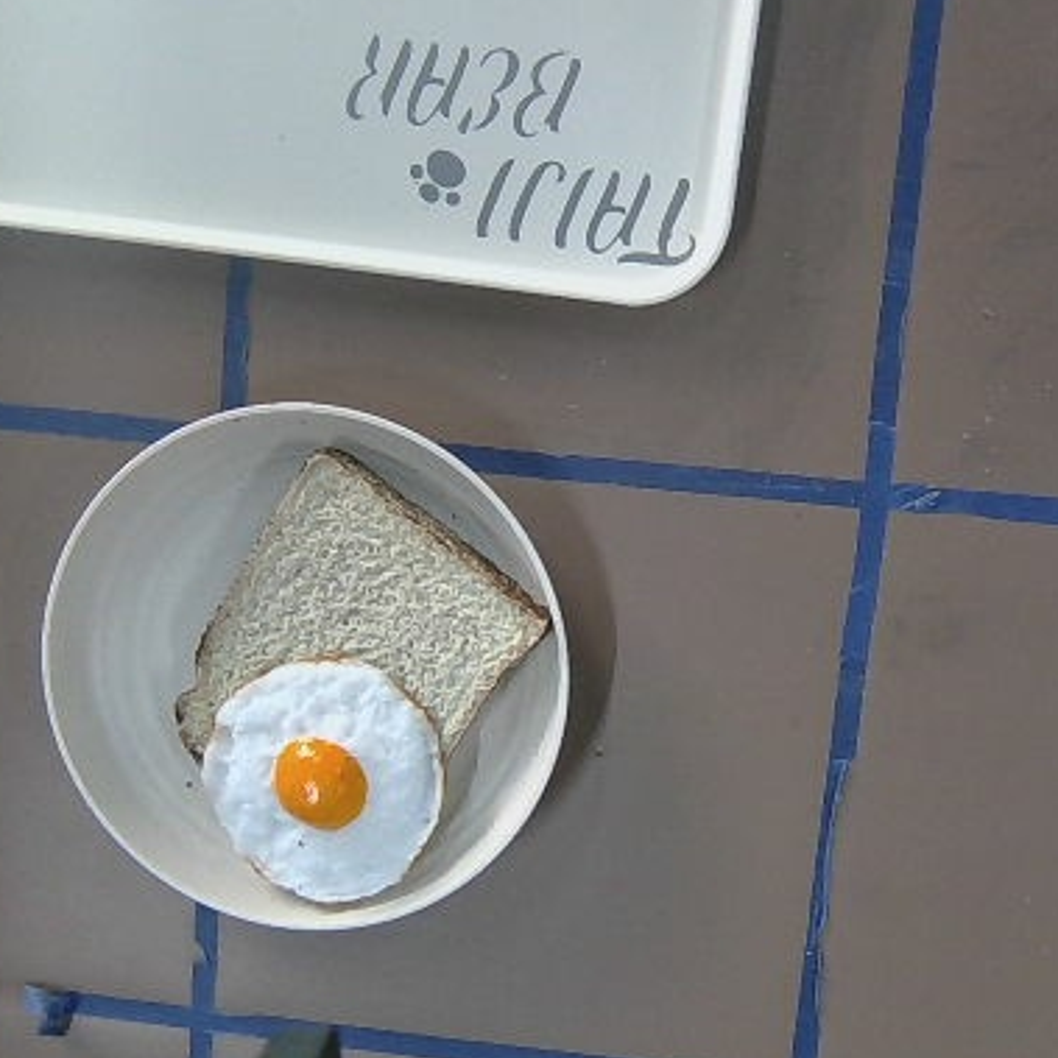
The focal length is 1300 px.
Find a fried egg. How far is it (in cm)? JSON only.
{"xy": [322, 769], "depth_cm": 47.8}
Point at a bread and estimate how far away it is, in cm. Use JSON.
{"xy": [353, 573], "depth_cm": 48.1}
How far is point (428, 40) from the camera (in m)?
0.471
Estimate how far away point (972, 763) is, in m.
0.492
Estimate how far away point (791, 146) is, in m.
0.467
